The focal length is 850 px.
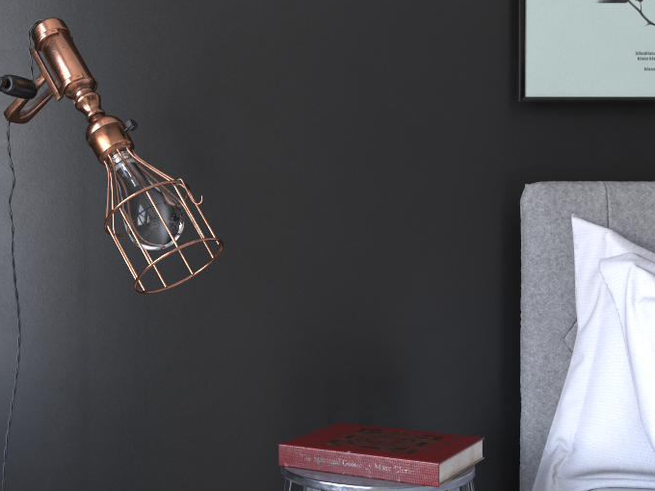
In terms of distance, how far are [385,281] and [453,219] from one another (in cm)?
25

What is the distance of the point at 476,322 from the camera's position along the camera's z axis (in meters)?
2.36

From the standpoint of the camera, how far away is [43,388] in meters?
2.31

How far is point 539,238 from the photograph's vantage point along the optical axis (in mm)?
2213

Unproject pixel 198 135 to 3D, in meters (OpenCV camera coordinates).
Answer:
(-0.35, -0.30, 2.34)

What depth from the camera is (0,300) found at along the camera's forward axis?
231cm

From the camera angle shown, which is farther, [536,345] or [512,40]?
[512,40]

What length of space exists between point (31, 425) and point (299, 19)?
133cm

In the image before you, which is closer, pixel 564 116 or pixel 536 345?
pixel 536 345

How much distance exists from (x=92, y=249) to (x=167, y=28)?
2.09 feet

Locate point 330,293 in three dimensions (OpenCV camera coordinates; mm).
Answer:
(9, 131, 2344)

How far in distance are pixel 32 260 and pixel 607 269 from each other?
1.50 m

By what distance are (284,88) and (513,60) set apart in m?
0.63

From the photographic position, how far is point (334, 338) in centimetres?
234

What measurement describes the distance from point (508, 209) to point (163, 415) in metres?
1.10

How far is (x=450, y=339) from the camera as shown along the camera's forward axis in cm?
235

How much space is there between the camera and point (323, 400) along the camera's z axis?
2337mm

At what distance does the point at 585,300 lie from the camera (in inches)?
84.1

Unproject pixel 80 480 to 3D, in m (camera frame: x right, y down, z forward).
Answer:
(-0.68, 0.65, 2.31)

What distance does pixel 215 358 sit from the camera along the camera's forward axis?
2.33 meters
